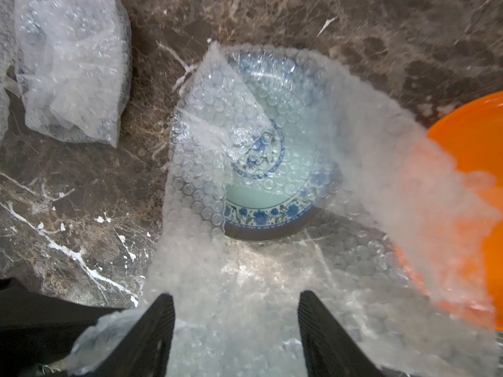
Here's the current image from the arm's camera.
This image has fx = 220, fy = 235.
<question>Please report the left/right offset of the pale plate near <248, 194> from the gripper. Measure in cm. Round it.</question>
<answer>Around 1 cm to the right.</answer>
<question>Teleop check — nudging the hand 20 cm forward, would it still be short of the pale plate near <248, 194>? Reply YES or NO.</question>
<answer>NO</answer>
